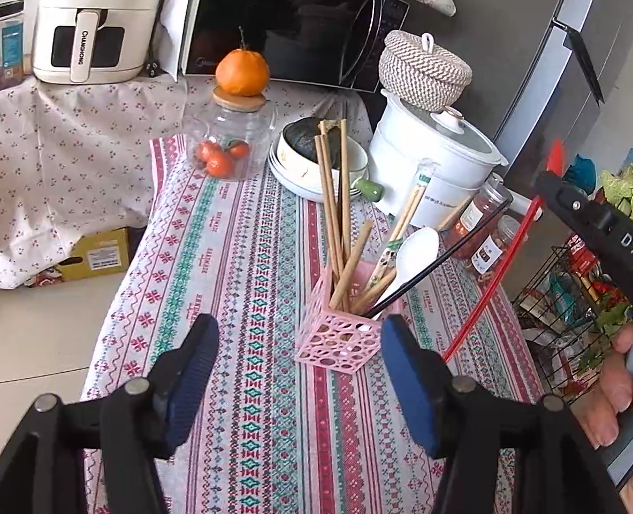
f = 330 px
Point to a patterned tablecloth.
(260, 437)
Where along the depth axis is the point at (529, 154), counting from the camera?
About 66.6 centimeters.
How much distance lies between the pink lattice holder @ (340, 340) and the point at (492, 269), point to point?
About 34.7 centimeters.
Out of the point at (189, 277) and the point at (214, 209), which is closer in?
The point at (189, 277).
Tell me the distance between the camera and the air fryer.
About 31.7 centimeters.
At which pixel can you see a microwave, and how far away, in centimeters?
(292, 14), 46.7 centimeters
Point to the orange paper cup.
Not in this picture.
